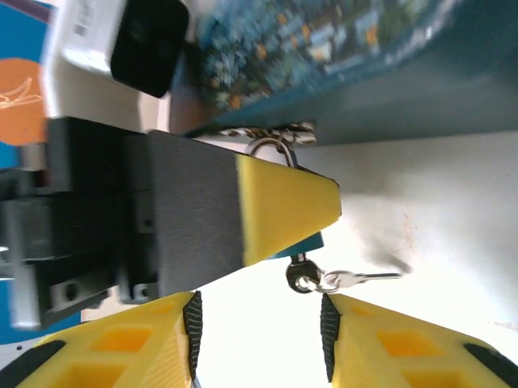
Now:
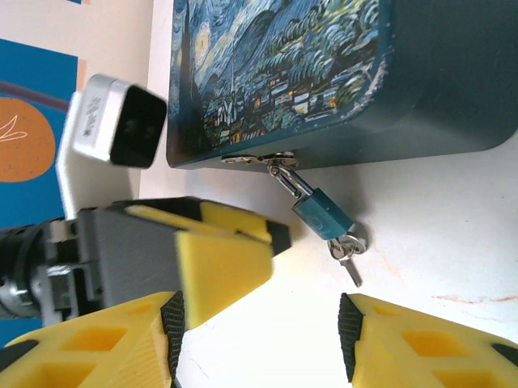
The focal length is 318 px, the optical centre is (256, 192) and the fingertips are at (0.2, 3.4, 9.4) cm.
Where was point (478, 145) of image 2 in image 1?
out of view
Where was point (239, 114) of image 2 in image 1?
[240, 70]
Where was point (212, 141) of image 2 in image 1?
[210, 107]
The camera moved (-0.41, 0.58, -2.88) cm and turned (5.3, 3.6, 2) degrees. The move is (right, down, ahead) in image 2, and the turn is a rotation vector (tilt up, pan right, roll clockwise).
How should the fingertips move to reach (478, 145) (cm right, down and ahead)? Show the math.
Same point in image 1: out of view, so can't triangulate
Depth ≈ 10.8 cm
Right of the camera = (x - centre x) × depth / focal length = (478 - 256) × 10.8 / 318 = 7.5 cm
Down from the camera = (y - centre y) × depth / focal length = (145 - 192) × 10.8 / 318 = -1.6 cm
From the fingertips = (right, down, depth) - fingertips = (7.5, -1.6, 10.8) - (0.2, 3.4, 9.4) = (7.3, -5.0, 1.4) cm
Between the fingers? no
